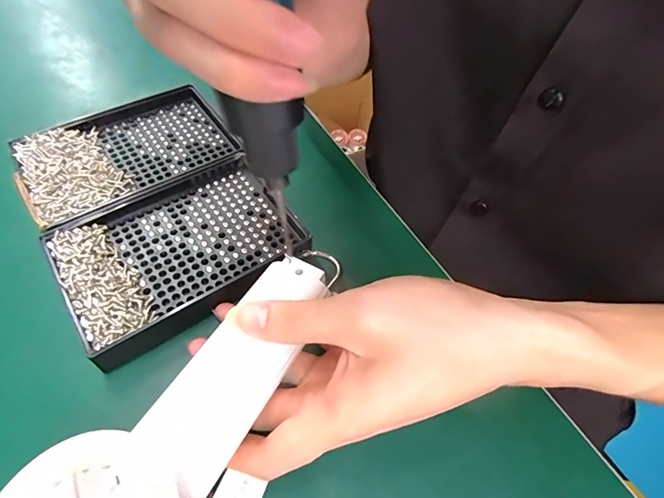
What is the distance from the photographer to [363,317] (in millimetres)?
158

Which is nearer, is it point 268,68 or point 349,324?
point 268,68

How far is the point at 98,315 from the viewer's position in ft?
0.658

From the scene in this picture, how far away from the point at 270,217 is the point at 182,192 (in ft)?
0.206

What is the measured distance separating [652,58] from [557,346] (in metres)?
0.123

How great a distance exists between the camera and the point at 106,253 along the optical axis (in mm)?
228

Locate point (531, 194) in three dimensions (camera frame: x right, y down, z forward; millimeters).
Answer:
(118, -32, 239)

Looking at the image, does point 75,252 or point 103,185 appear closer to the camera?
point 75,252

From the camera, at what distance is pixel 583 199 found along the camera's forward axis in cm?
21.7

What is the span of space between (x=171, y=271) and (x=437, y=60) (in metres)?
0.196

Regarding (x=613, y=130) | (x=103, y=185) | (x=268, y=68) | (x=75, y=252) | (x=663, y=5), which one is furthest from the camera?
(x=103, y=185)

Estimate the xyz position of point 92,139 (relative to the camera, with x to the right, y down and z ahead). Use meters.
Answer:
(-0.172, -0.078, 0.278)

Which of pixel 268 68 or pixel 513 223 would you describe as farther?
pixel 513 223

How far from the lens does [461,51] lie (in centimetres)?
22.0

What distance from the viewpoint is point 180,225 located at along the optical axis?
9.76 inches

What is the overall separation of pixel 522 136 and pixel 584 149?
31 millimetres

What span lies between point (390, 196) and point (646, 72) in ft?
0.510

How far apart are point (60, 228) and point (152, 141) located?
94mm

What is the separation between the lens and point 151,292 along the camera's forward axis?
0.725ft

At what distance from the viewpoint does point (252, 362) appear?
0.188m

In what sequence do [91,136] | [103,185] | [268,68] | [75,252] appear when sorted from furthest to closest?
[91,136] > [103,185] > [75,252] > [268,68]

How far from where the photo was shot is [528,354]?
162 mm

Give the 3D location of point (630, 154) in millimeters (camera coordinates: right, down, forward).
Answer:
(137, -43, 187)
